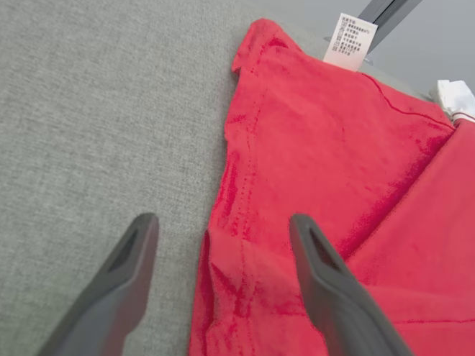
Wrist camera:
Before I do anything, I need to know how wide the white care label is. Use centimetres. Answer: 2.6 cm
